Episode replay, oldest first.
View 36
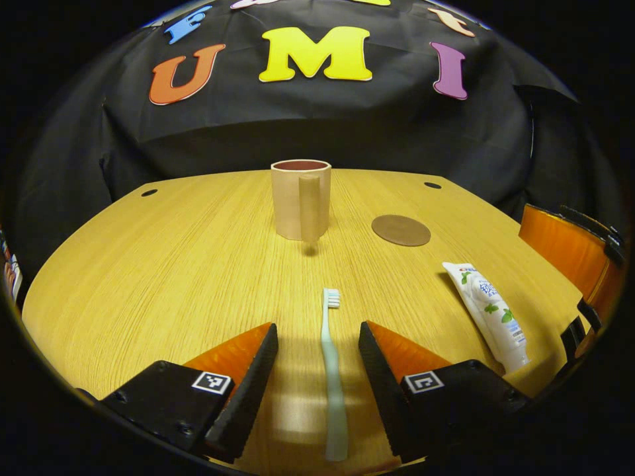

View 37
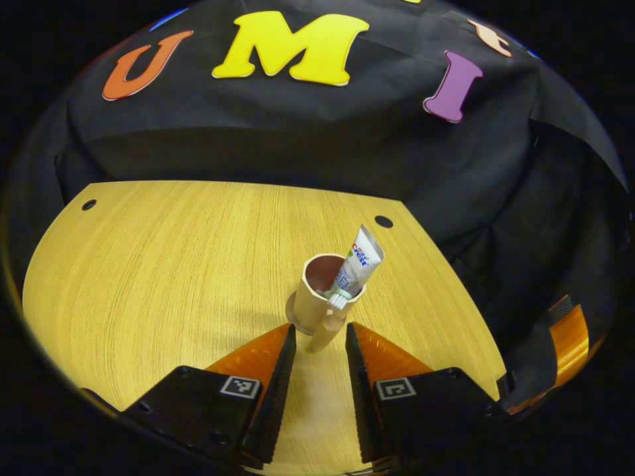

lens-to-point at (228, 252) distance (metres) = 0.31
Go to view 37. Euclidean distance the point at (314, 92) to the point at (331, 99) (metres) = 0.04
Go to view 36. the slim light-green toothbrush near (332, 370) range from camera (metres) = 0.12
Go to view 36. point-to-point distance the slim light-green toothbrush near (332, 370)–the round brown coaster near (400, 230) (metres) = 0.24
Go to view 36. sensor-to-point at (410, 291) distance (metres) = 0.20
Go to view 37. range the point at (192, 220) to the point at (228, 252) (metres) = 0.12
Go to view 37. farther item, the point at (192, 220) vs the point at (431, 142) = point at (431, 142)
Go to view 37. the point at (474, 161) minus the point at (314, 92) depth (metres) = 0.10
